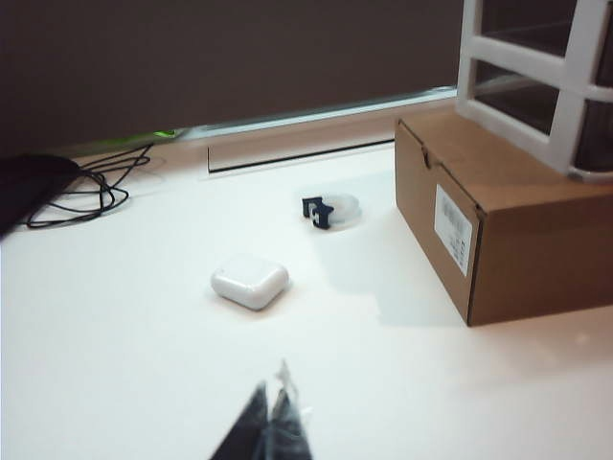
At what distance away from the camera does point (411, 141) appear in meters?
0.35

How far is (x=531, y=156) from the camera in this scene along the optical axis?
0.30 meters

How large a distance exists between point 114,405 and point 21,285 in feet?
0.61

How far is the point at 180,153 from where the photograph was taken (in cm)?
60.9

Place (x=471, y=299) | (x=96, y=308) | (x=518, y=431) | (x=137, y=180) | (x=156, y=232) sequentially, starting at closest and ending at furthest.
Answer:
(x=518, y=431)
(x=471, y=299)
(x=96, y=308)
(x=156, y=232)
(x=137, y=180)

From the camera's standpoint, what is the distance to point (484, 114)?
345mm

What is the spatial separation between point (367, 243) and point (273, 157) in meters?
0.23

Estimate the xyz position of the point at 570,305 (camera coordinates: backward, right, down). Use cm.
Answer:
(-29.4, 17.2, 5.0)

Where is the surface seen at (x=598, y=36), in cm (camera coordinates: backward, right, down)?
(-22.6, 14.7, -10.1)

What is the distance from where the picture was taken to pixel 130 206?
485mm

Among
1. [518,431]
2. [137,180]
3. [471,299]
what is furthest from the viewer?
[137,180]

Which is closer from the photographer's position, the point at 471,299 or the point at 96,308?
the point at 471,299

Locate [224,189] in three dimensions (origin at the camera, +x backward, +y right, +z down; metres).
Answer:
(-0.502, -0.104, -0.048)

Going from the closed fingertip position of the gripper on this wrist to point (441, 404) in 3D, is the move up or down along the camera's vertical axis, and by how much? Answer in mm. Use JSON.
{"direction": "down", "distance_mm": 60}

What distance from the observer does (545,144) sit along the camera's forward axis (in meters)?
0.28

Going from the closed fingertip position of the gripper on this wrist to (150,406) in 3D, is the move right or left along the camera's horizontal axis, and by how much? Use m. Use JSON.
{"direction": "left", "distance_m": 0.089}

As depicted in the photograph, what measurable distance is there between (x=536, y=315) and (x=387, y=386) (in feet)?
0.39

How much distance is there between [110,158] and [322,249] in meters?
0.39

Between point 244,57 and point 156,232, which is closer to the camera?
point 156,232

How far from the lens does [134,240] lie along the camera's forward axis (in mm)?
426

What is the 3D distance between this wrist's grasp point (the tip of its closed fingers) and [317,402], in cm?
17.1

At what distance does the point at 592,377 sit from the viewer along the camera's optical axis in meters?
0.25

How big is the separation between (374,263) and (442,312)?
7.4cm

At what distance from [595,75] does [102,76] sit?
0.58m

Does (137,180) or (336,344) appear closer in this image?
(336,344)

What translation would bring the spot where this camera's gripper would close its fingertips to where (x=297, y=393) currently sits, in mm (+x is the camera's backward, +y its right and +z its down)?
(-166, -1, 59)

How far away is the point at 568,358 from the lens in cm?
26.5
